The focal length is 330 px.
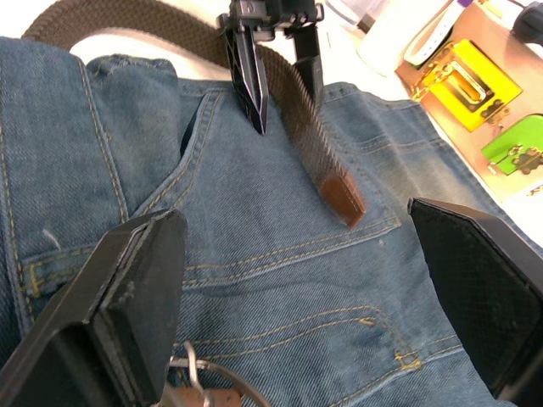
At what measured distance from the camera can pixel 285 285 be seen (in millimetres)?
166

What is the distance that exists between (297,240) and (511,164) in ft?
1.179

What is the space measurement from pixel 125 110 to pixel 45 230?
8.0cm

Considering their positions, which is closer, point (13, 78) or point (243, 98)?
point (13, 78)

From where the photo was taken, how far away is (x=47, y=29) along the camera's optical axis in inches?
7.06

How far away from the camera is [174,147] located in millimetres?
178

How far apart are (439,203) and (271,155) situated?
145 millimetres

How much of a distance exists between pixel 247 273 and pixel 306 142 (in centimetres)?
11.9

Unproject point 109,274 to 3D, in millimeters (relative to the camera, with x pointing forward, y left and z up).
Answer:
(62, 30, -14)

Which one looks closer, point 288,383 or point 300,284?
point 288,383

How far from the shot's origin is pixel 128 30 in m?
0.240

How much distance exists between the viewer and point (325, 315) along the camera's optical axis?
0.543 feet

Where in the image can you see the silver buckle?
(199, 378)

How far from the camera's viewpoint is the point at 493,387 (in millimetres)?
68

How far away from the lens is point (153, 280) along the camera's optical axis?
2.73 inches

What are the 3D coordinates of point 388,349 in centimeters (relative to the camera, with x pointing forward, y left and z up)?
(17.1, -6.1, -7.9)

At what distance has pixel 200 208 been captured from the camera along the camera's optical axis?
0.164 m

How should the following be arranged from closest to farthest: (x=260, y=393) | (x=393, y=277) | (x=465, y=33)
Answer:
(x=260, y=393) → (x=393, y=277) → (x=465, y=33)
